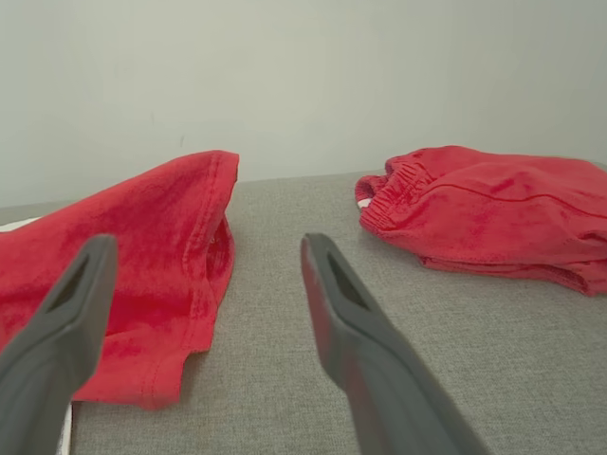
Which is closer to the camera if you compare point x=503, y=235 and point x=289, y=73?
Point x=503, y=235.
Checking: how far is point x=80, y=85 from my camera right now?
53.1 centimetres.
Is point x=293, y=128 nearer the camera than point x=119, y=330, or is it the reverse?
Point x=119, y=330.
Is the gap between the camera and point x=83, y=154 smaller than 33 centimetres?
No.
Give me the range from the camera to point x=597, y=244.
27.6 centimetres.
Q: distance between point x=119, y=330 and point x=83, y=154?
41.1 centimetres.
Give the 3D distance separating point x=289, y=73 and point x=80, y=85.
25.8 centimetres.
